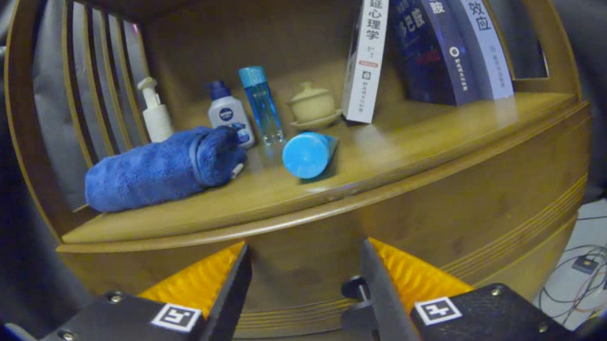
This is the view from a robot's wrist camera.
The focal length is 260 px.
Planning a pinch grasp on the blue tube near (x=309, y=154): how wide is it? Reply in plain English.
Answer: It's about 3 centimeters across.
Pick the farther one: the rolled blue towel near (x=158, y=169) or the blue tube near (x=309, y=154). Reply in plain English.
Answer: That would be the rolled blue towel.
